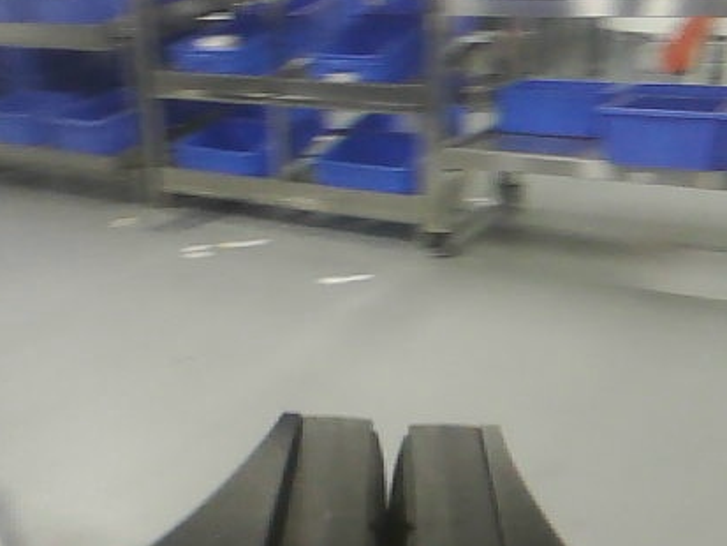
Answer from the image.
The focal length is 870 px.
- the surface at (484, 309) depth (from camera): 2.50 metres.
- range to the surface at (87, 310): 2.59 metres.
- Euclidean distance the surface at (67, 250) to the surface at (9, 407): 1.07 metres.
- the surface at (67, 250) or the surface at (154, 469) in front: The surface at (154, 469).
